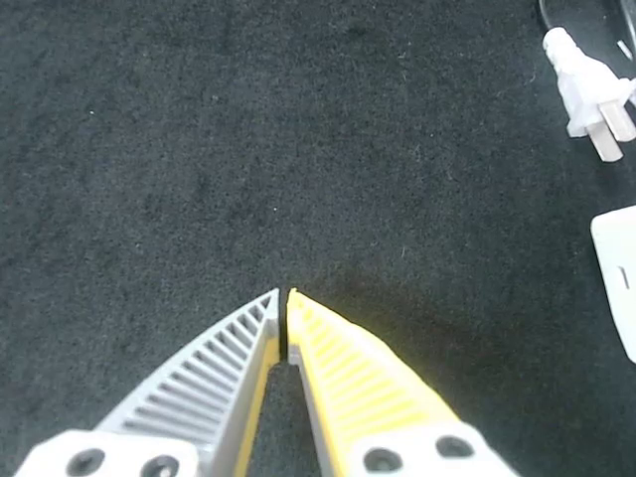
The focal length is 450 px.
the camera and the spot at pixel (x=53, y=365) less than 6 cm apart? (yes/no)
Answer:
no
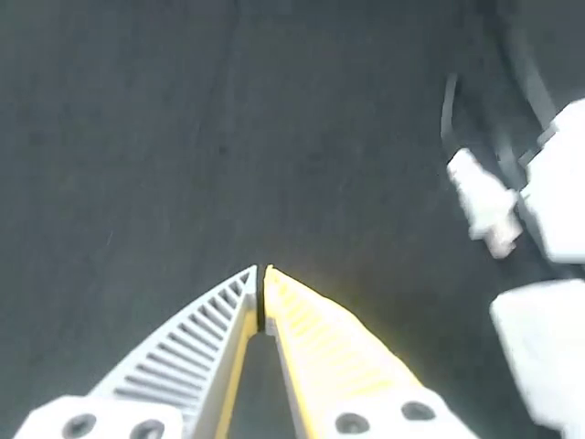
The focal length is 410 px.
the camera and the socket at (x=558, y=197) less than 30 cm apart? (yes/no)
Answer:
yes
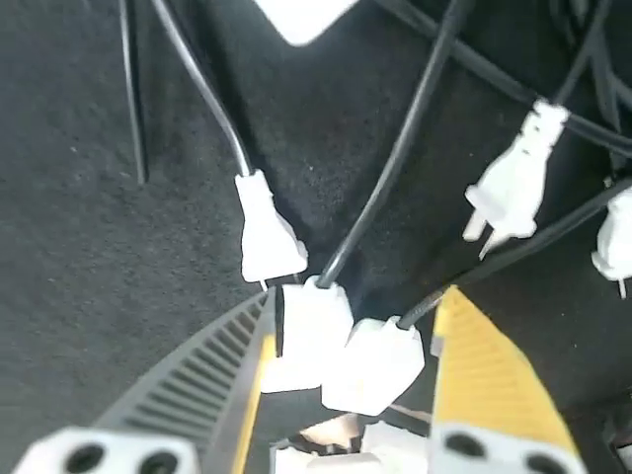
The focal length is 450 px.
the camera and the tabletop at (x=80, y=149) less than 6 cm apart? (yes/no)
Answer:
no
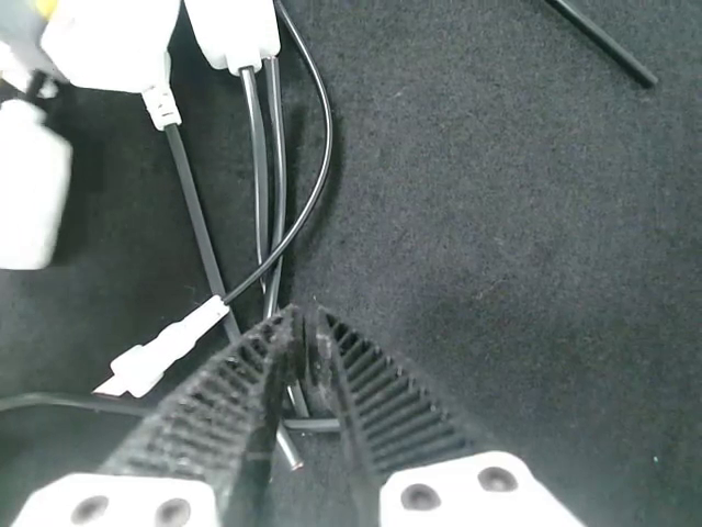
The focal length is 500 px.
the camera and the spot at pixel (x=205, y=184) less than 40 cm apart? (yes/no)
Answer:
yes
